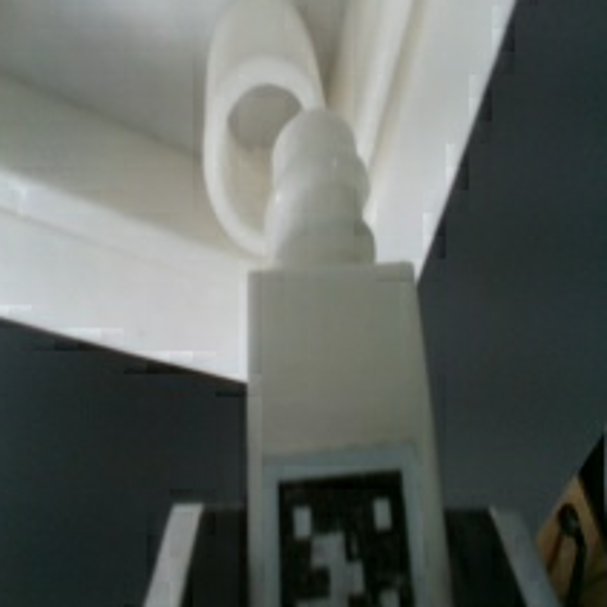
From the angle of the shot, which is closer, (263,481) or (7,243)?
(263,481)

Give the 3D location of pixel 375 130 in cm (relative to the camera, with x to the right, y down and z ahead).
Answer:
(1.9, -2.6, 11.9)

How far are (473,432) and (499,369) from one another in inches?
0.91

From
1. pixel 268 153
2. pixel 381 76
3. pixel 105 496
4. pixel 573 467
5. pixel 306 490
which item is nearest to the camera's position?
pixel 306 490

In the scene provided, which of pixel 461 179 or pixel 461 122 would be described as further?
pixel 461 179

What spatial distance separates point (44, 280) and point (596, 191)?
0.595 ft

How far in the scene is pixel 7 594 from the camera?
0.212m

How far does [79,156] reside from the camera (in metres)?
0.121

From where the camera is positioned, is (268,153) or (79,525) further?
(79,525)

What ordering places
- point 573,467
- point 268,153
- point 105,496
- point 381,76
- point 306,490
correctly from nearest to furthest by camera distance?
point 306,490
point 381,76
point 268,153
point 105,496
point 573,467

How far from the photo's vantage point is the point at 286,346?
0.075m

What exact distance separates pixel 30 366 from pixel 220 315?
0.270 ft

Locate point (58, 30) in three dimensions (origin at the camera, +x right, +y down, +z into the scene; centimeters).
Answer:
(-6.4, -4.0, 12.1)

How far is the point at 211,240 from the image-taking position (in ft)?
0.412

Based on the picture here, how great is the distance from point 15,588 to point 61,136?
5.87 inches

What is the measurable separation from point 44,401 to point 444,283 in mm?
153

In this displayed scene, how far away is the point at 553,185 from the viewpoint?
162 millimetres

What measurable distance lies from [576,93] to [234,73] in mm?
114

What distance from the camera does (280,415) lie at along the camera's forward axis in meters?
0.073

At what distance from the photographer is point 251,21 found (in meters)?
0.116

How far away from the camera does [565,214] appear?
0.167 meters

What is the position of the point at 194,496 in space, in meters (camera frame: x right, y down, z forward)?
(-0.048, 0.048, 0.203)

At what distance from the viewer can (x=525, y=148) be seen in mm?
155
